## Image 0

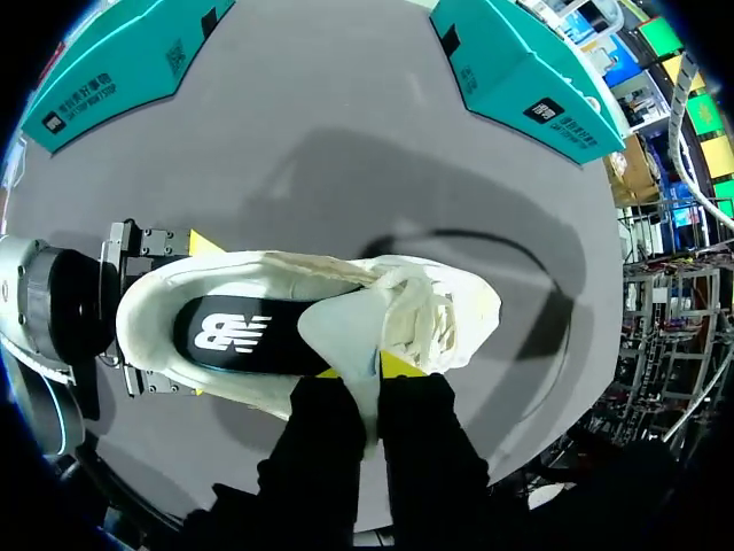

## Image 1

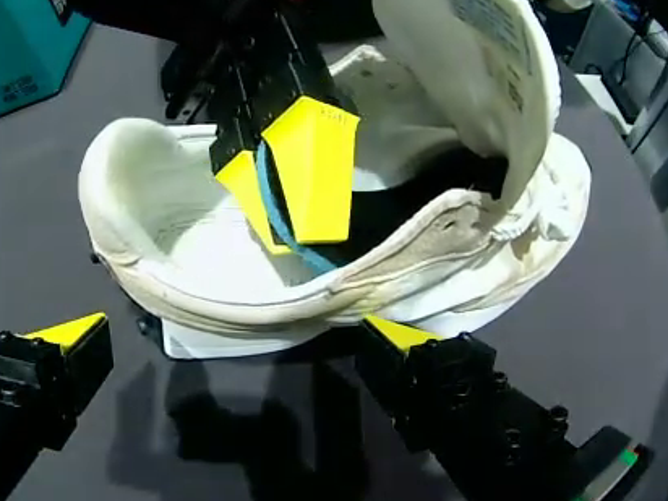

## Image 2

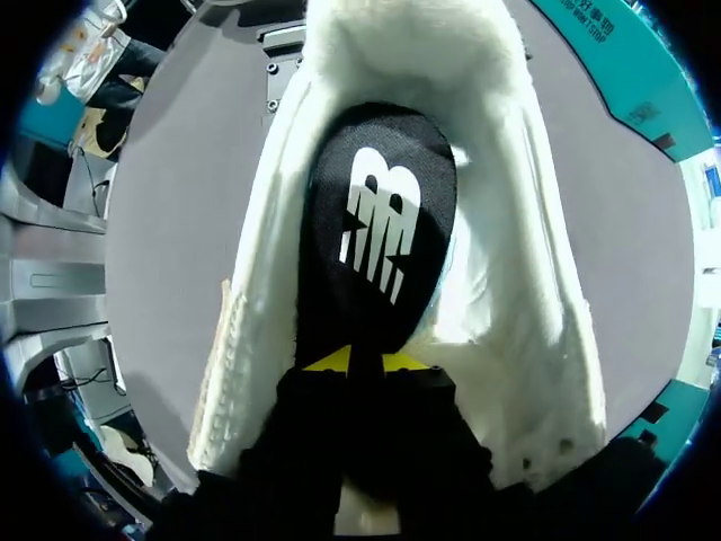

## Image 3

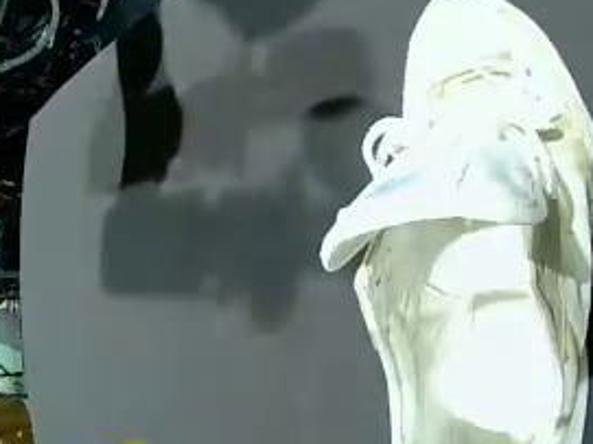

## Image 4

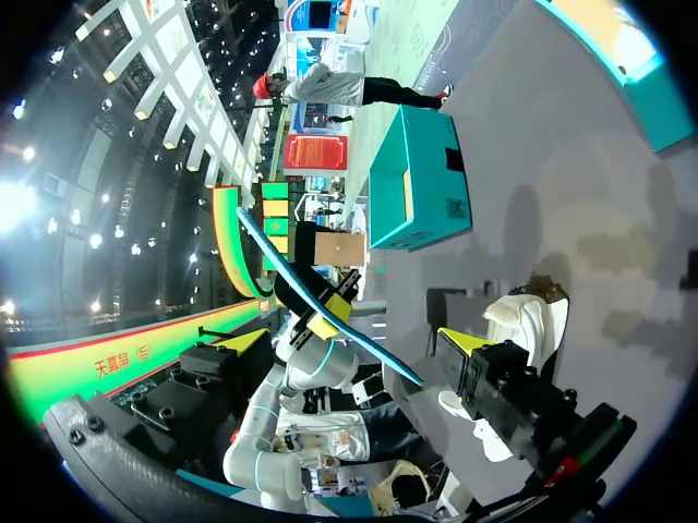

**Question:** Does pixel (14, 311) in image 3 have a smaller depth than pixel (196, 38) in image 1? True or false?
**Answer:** False

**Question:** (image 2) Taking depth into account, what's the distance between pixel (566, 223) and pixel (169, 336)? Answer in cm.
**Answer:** 32.6 cm

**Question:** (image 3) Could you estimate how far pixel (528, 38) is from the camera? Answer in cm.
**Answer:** 20.3 cm

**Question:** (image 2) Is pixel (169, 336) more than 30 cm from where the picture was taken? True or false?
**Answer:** False

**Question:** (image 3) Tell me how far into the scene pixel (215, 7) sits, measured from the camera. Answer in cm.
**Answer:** 46.0 cm

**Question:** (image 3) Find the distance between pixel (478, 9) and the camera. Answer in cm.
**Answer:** 21.7 cm

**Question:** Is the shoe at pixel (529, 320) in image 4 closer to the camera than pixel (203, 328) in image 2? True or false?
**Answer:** False

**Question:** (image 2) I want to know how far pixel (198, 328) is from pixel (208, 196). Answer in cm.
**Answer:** 10.0 cm

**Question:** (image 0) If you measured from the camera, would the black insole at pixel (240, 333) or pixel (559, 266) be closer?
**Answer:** The black insole at pixel (240, 333)

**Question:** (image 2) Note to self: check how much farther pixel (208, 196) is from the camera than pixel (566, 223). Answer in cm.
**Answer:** 2.3 cm

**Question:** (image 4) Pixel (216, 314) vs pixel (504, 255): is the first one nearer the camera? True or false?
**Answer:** False

